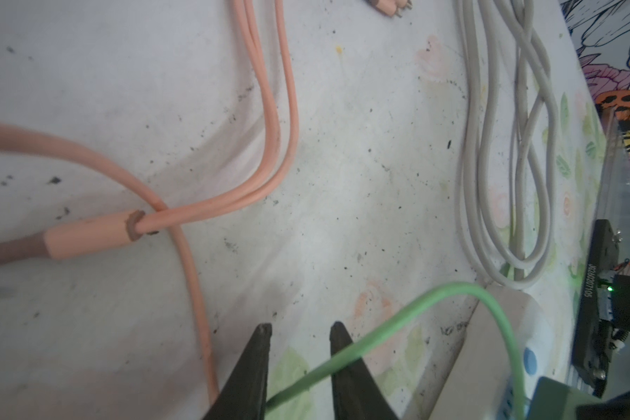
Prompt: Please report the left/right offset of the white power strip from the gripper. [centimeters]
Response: The arm's lateral step to align the jaws with the white power strip is 10.6 cm right.

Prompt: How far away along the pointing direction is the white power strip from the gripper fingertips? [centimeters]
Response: Only counting the approach direction, the white power strip is forward of the fingertip plane by 1.5 cm.

